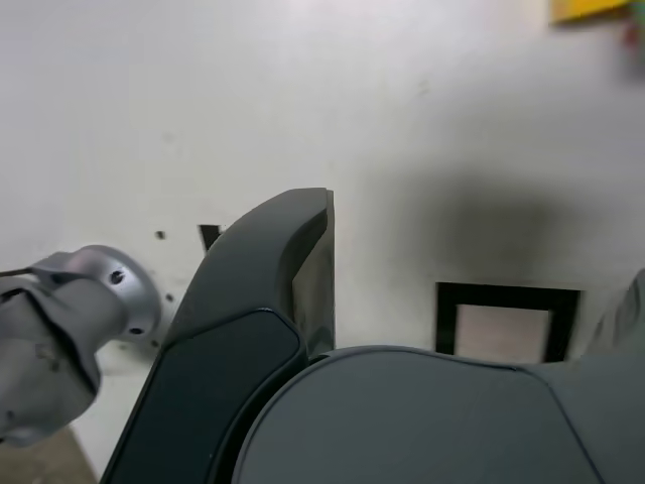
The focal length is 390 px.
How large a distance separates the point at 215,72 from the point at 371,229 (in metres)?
0.153

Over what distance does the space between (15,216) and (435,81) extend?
1.425 feet

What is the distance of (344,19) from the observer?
226 millimetres

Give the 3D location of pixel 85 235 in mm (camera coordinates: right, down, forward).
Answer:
(-232, -7, 387)

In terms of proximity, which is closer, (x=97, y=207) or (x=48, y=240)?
(x=97, y=207)

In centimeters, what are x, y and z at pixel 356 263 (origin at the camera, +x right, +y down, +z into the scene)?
(2.8, 1.6, 30.0)

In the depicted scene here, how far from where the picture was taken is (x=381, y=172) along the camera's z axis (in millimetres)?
262

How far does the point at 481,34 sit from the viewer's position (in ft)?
0.684

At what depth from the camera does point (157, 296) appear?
386 millimetres

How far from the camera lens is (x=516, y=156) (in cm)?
23.0

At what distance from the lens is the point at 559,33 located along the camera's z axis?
19.8 centimetres

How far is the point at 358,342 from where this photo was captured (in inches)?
13.20

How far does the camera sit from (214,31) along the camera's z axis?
0.832 feet

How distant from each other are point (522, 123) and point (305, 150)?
0.134m

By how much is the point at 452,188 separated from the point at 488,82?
0.065 m

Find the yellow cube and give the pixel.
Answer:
(590, 11)

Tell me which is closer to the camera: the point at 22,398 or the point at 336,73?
the point at 336,73

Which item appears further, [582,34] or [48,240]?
[48,240]
